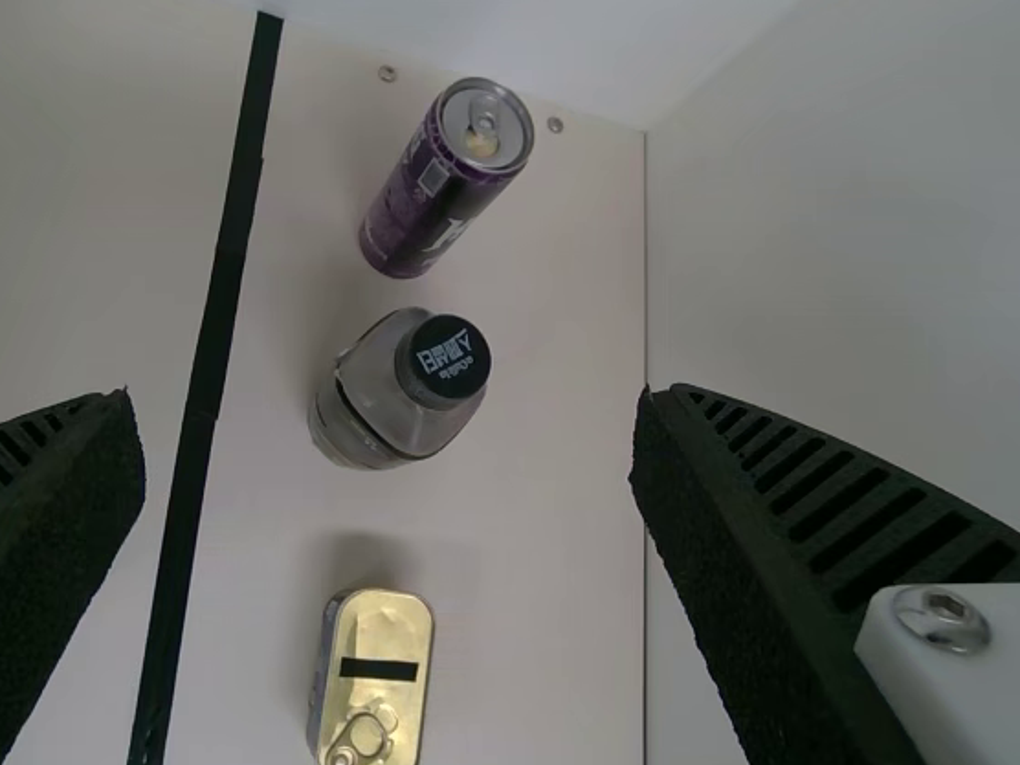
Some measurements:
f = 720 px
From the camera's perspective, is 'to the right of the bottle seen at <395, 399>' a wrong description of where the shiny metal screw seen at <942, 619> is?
No

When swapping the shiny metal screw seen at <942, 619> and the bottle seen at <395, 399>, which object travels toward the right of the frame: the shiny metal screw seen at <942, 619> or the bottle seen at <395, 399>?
The bottle

